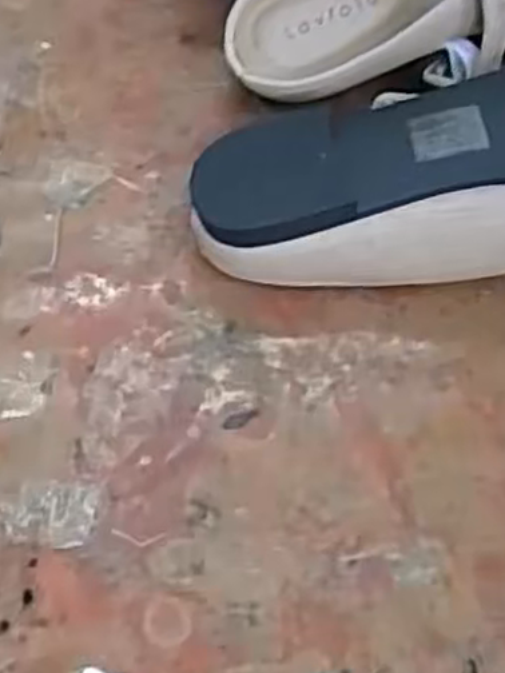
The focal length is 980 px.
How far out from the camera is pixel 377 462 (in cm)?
36.2

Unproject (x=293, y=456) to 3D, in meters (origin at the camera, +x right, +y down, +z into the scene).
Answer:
(0.015, 0.042, 0.364)

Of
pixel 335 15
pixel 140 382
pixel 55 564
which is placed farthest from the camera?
pixel 335 15

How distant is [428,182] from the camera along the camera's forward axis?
0.359 meters

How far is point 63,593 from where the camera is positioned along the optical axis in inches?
13.30

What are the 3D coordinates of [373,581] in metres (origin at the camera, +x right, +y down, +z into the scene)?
(0.040, 0.080, 0.344)

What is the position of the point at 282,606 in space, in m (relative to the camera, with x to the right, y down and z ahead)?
(0.010, 0.087, 0.339)

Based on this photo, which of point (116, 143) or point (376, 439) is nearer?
point (376, 439)

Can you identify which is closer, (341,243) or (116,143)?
(341,243)

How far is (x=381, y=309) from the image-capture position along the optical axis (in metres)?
0.391

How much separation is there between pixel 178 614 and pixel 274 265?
0.419ft

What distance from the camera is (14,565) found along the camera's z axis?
1.119ft

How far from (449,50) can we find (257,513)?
21.0 centimetres

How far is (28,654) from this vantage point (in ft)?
1.080

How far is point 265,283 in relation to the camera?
38.8 centimetres

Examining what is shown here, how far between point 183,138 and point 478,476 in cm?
18.7

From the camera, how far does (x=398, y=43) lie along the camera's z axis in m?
0.402

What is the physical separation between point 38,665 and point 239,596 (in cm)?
6.7

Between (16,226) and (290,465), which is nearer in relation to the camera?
(290,465)

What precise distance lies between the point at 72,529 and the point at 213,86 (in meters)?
0.206

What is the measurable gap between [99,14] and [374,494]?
0.265 meters

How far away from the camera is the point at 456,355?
0.384m

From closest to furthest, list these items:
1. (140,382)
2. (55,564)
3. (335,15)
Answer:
(55,564), (140,382), (335,15)
